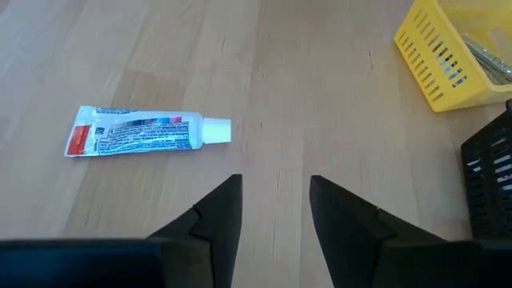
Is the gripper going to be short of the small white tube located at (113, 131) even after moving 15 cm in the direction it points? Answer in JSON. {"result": false}
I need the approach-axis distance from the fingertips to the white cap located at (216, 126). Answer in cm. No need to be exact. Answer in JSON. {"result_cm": 7}
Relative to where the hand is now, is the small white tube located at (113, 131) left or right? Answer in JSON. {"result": "left"}
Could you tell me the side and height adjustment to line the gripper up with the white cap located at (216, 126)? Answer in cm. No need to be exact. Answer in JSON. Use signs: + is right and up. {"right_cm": -4, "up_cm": 1}
